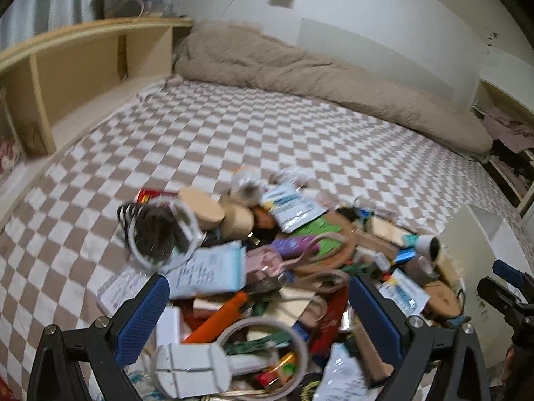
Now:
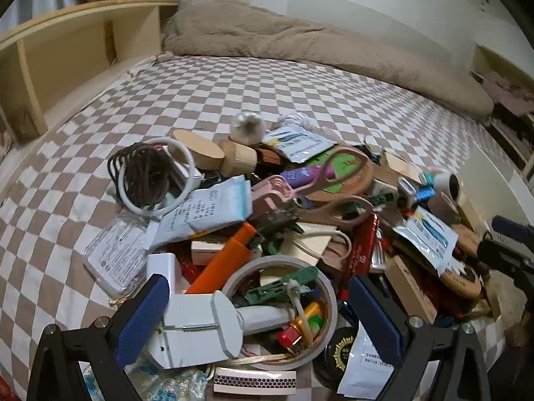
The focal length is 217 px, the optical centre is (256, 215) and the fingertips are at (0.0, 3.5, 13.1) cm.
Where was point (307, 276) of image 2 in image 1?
[283, 338]
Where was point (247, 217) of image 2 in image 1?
[240, 288]
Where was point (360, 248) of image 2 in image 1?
[332, 312]
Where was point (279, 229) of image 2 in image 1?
[266, 293]
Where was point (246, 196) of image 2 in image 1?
[241, 267]
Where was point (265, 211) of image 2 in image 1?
[255, 280]
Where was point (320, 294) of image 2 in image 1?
[295, 348]
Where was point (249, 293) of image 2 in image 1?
[238, 345]
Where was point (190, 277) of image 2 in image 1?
[190, 325]
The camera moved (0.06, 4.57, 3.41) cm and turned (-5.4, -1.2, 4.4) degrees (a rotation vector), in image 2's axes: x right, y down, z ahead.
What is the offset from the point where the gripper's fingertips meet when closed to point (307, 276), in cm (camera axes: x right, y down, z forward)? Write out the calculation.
Match in image 1: (283, 338)
Lens distortion: too large to triangulate
Depth by eye ~ 13.6 cm
Right of the camera ~ 3.3 cm
Down from the camera ~ 4.1 cm
From the fingertips = (right, down, depth) - fingertips = (3.3, 4.1, 13.6) - (0.0, 3.5, 13.1) = (3.3, 0.6, 0.5) cm
Between the fingers? maybe
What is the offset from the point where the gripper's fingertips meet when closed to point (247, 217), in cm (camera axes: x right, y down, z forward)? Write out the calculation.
Match in image 1: (240, 288)
Lens distortion: small
Corrected for the turn = (240, 288) rotated by (5.4, 1.2, -4.4) degrees = (250, 267)
Parallax in y = 267 - 217 = 50 px
Pixels from centre = 267 - 215 = 52 px
Depth = (focal length * move down - pixels from centre * move ahead) / parallax = (217 * 4.57 - 52 * 3.41) / 50 = (991.69 - 177.32) / 50 = 814.37 / 50 = 16.3 cm
Right of the camera = (x - centre x) * depth / focal length = (247 - 256) * 16.3 / 217 = -0.7 cm
Down from the camera = (y - centre y) * depth / focal length = (217 - 215) * 16.3 / 217 = 0.2 cm
From the fingertips = (right, down, depth) - fingertips = (-0.7, 0.2, 16.3) - (0.0, 3.5, 13.1) = (-0.7, -3.3, 3.2) cm
Between the fingers? no
